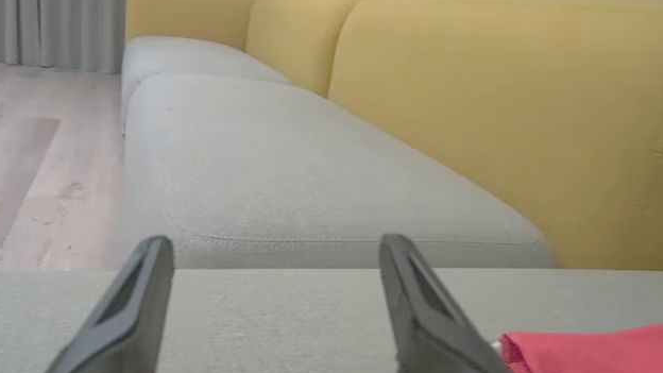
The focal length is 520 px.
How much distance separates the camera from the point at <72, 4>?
312.8 centimetres
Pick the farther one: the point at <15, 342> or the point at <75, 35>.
the point at <75, 35>
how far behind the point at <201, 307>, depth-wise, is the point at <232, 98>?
83.1 centimetres
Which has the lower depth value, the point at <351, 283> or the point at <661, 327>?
the point at <661, 327>
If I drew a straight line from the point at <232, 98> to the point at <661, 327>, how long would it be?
100.6 centimetres
